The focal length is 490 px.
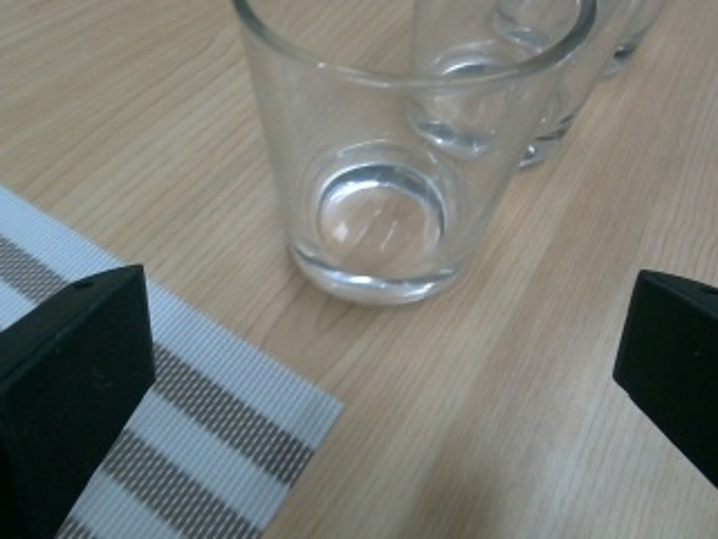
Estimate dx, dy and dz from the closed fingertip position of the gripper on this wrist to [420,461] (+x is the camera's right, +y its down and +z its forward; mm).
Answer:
(11, 44, 16)

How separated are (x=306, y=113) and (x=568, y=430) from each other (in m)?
0.110

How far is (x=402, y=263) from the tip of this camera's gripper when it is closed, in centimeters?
2.9

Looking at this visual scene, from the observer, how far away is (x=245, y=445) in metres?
0.130

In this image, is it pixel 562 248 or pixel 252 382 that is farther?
pixel 562 248

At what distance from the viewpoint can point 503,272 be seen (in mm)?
164

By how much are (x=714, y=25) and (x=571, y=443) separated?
23.4cm

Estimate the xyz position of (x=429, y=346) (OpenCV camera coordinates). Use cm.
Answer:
(2.1, 2.3, 14.8)

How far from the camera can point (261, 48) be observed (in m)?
0.088

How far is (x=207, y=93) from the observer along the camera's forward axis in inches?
8.17

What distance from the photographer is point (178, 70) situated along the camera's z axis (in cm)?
21.6

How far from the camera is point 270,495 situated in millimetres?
124

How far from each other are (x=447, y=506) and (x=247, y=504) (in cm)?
5.1

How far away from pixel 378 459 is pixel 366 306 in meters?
0.046

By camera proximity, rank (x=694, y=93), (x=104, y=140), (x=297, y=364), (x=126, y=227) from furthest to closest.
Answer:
(x=694, y=93) > (x=104, y=140) > (x=126, y=227) > (x=297, y=364)

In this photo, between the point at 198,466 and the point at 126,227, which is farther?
the point at 126,227

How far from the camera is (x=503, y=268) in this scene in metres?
0.165

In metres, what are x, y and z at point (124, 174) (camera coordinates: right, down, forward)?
(-0.089, -0.036, 0.181)

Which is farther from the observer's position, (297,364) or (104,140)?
(104,140)

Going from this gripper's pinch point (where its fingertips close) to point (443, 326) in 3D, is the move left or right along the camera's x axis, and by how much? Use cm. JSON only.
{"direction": "right", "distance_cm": 2.1}

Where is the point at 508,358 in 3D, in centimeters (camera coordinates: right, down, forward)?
(4.4, 2.7, 14.7)

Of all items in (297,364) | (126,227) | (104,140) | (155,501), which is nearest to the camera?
(155,501)

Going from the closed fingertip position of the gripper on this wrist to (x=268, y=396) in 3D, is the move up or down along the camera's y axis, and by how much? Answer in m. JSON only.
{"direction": "down", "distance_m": 0.029}

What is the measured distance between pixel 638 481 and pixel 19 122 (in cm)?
25.2

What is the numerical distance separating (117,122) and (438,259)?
146mm

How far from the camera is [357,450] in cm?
13.1

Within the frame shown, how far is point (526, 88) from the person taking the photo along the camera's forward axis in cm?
8.8
